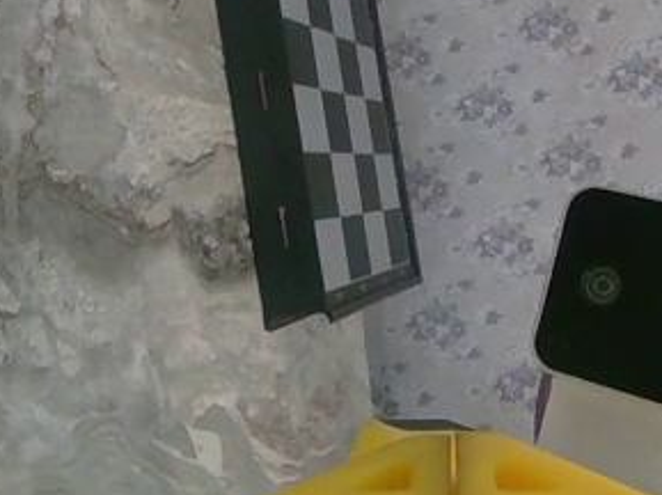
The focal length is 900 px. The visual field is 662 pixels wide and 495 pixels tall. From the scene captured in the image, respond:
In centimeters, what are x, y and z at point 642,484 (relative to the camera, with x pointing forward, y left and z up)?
(19.0, -6.6, -5.0)

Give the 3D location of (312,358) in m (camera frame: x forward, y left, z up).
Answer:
(0.590, 0.010, -0.070)

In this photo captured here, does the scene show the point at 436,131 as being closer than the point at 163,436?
No

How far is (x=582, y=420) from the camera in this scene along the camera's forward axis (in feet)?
0.645

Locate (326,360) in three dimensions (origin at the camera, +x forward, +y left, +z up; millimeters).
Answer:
(609, 2, -73)

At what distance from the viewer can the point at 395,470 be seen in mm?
83

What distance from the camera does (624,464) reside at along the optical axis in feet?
0.631

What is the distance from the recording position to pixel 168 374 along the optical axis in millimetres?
441

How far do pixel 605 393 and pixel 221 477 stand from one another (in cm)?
31.2

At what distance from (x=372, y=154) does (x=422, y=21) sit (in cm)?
20.3

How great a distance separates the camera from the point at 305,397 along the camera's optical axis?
22.52 inches

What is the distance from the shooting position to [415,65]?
77.0cm

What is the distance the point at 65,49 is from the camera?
0.398m

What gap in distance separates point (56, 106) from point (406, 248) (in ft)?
1.089

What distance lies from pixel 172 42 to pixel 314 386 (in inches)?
9.28

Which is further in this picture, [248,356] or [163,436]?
[248,356]

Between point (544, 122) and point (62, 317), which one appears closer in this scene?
point (62, 317)

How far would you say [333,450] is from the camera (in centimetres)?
60.3

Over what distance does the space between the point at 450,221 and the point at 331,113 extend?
22.2 cm

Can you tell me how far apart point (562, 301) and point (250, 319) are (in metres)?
0.342

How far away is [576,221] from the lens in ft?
0.634

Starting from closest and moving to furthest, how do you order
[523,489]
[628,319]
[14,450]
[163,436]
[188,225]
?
[523,489] < [628,319] < [14,450] < [163,436] < [188,225]

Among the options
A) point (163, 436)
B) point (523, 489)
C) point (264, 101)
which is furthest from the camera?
point (264, 101)
